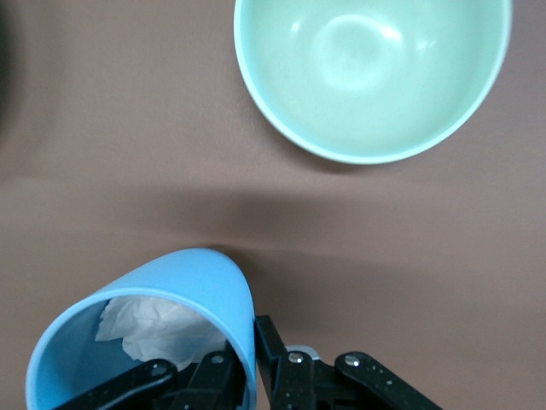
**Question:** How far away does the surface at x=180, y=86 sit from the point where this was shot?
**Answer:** 217 millimetres

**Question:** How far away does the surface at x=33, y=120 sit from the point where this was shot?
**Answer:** 218 millimetres

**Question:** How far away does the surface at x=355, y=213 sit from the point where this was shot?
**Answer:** 230 millimetres

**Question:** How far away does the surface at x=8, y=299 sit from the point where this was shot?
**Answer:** 235 millimetres

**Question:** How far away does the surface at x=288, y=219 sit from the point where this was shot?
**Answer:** 230 millimetres

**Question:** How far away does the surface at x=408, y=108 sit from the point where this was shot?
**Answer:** 196 millimetres

